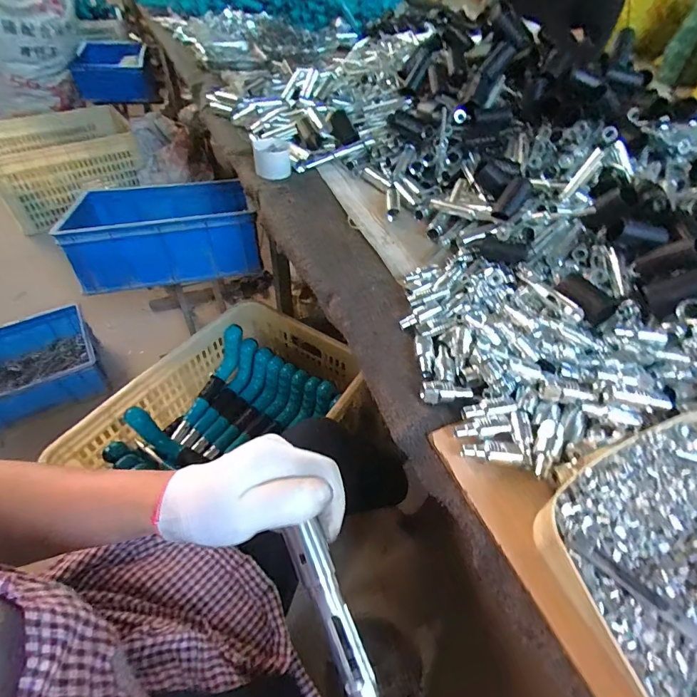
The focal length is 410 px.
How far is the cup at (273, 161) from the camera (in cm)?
73.6
